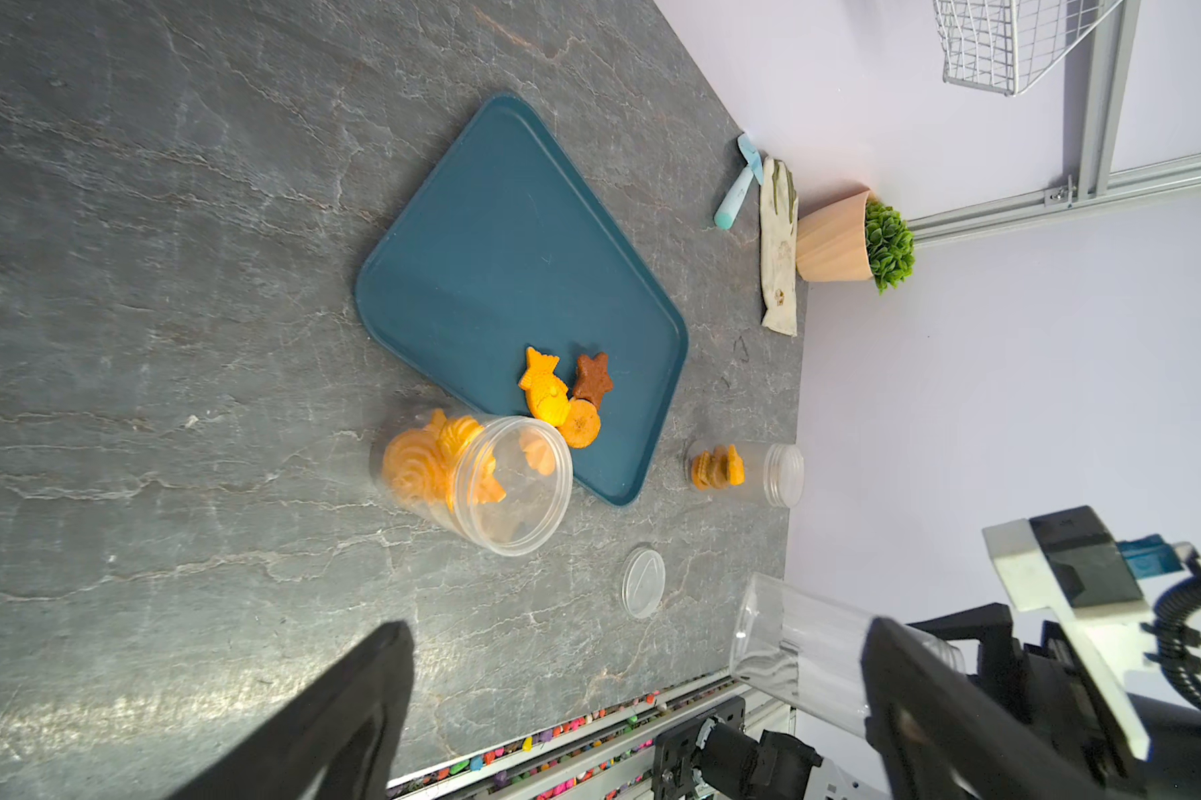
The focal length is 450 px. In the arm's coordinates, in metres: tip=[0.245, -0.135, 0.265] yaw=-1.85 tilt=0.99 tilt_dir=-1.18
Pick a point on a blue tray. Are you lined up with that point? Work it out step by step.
Blue tray: pixel (502, 265)
Where the gripper would land if lowered vertically: (288, 513)
Gap right in the image ≈ 0.127 m
Gap up in the image ≈ 0.162 m
Image right, in the arm's axes = (cos(yaw), sin(yaw)) = (cos(-1.85), sin(-1.85)) = (-0.276, -0.961)
Image up, in the arm's axes = (-sin(yaw), cos(yaw)) = (0.961, -0.276)
Move = gap right * image right + gap up * image up = 0.127 * (-0.276, -0.961) + 0.162 * (0.961, -0.276) = (0.121, -0.167) m
Target = tip + move = (0.245, -0.135) + (0.121, -0.167) = (0.366, -0.302) m
Length of the move = sqrt(0.121^2 + (-0.167)^2) = 0.206 m
Lined up (within 0.02 m)? 0.206 >= 0.02, so no
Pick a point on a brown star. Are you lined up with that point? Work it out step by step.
Brown star: pixel (592, 385)
Where the gripper would land if lowered vertically: (288, 513)
Gap right in the image ≈ 0.210 m
Gap up in the image ≈ 0.079 m
Image right, in the arm's axes = (cos(yaw), sin(yaw)) = (cos(-1.85), sin(-1.85)) = (-0.276, -0.961)
Image up, in the arm's axes = (-sin(yaw), cos(yaw)) = (0.961, -0.276)
Move = gap right * image right + gap up * image up = 0.210 * (-0.276, -0.961) + 0.079 * (0.961, -0.276) = (0.018, -0.224) m
Target = tip + move = (0.245, -0.135) + (0.018, -0.224) = (0.263, -0.359) m
Length of the move = sqrt(0.018^2 + (-0.224)^2) = 0.225 m
Lined up (within 0.02 m)? 0.225 >= 0.02, so no
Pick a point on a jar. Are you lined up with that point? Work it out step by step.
Jar: pixel (744, 471)
Where the gripper would land if lowered vertically: (288, 513)
Gap right in the image ≈ 0.399 m
Gap up in the image ≈ -0.002 m
Image right, in the arm's axes = (cos(yaw), sin(yaw)) = (cos(-1.85), sin(-1.85)) = (-0.276, -0.961)
Image up, in the arm's axes = (-sin(yaw), cos(yaw)) = (0.961, -0.276)
Move = gap right * image right + gap up * image up = 0.399 * (-0.276, -0.961) + (-0.002) * (0.961, -0.276) = (-0.112, -0.383) m
Target = tip + move = (0.245, -0.135) + (-0.112, -0.383) = (0.133, -0.518) m
Length of the move = sqrt((-0.112)^2 + (-0.383)^2) = 0.399 m
Lined up (within 0.02 m)? 0.399 >= 0.02, so no
